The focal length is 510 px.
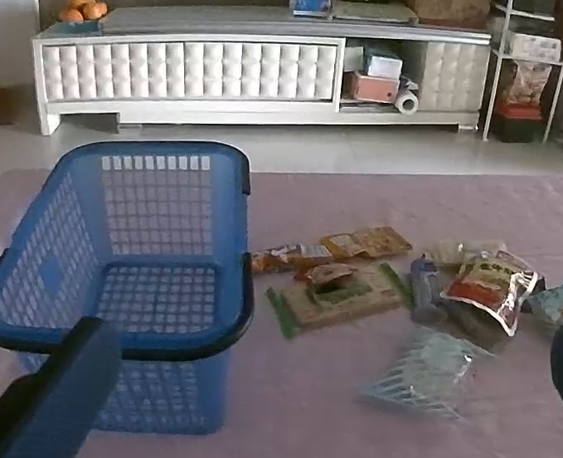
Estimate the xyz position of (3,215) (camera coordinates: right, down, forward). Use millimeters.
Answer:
(-354, -8, 577)

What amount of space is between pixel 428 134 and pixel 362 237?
1.46 m

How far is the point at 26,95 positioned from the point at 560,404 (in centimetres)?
219.8

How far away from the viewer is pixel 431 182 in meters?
0.69

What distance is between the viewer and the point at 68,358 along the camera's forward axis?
0.09 meters

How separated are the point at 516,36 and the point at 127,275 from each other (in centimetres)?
169.5

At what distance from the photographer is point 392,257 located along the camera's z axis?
0.54 metres

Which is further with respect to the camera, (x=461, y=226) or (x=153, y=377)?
(x=461, y=226)

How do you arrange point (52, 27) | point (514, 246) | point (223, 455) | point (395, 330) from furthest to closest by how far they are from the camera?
point (52, 27), point (514, 246), point (395, 330), point (223, 455)

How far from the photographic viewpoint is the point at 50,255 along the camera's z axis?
39.4 cm

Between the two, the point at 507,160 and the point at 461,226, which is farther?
the point at 507,160

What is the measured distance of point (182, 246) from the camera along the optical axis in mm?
519

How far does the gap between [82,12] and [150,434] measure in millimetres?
1694

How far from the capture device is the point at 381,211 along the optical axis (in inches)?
24.41

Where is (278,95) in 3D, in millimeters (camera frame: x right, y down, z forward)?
(-15, -474, 1776)

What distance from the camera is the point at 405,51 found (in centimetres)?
179.2

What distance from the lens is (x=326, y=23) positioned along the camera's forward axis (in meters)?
1.66

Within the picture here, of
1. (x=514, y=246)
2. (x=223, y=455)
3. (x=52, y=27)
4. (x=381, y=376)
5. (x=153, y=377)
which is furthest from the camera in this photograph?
(x=52, y=27)

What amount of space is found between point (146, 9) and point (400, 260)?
168.3 cm

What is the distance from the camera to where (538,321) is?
0.45 metres

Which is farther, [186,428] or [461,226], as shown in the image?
[461,226]

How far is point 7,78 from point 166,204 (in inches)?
75.15

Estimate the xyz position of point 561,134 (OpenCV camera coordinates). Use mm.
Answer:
(1169, -375, 1867)
